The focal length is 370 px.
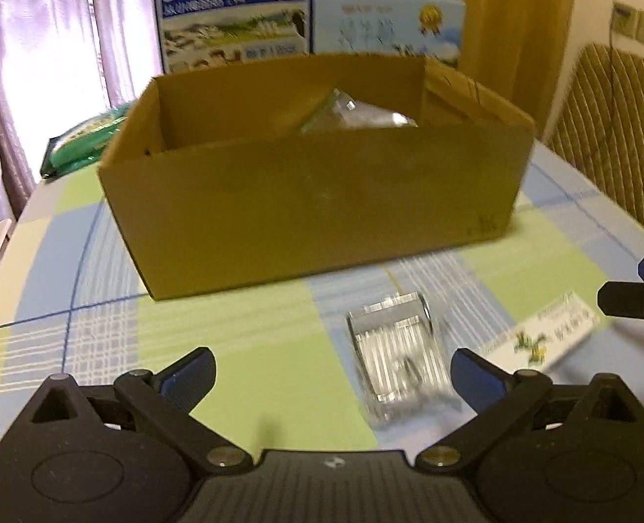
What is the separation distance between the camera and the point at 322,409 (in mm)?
222

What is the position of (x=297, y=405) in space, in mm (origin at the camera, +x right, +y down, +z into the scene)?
(-16, 93, 225)

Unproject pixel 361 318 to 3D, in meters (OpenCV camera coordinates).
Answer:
(0.026, 0.037, 0.240)

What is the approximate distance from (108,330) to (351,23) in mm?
514

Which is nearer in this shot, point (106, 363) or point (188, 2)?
point (106, 363)

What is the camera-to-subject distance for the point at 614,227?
358mm

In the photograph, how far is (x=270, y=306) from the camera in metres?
0.286

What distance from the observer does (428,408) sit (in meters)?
0.219

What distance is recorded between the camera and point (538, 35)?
27.83 inches

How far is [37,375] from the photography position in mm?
224

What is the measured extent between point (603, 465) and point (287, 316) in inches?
9.76

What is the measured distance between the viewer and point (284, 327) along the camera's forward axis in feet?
0.889

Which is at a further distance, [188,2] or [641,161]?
[641,161]

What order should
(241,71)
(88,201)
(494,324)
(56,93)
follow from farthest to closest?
(56,93) > (88,201) > (241,71) > (494,324)

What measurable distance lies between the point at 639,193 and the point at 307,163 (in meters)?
0.868

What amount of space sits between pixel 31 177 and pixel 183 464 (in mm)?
1663

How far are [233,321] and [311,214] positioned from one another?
0.101 meters

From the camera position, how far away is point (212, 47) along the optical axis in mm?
437

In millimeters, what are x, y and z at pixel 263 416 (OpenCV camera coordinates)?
(-38, 100, 218)

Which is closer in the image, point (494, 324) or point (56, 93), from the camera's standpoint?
point (494, 324)

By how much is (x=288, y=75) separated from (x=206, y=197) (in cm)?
22.7

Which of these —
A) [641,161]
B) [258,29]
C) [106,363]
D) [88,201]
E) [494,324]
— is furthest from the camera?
[641,161]

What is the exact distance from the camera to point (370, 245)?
0.976ft
